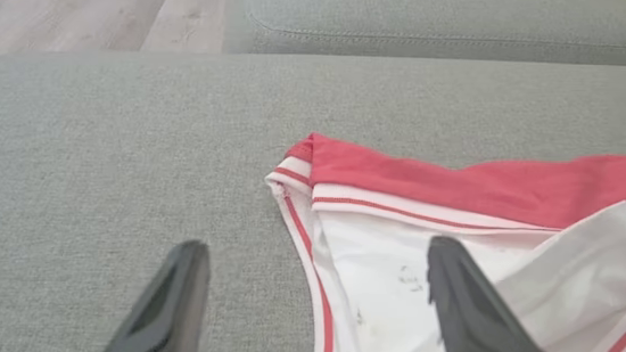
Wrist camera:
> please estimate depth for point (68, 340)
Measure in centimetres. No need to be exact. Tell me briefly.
The distance between the lens and point (68, 340) is 22 cm.
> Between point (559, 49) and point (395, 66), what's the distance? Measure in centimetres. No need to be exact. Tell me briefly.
The Euclidean distance from point (559, 49) to point (395, 66) measures 29 cm.
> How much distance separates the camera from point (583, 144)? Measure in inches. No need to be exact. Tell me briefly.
The distance from the camera to point (583, 144) is 14 in.
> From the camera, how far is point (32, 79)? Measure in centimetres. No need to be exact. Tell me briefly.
The z-distance from the camera to point (32, 79) is 42 cm.
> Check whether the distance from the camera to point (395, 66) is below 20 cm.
no
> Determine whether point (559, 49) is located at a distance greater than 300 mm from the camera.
yes
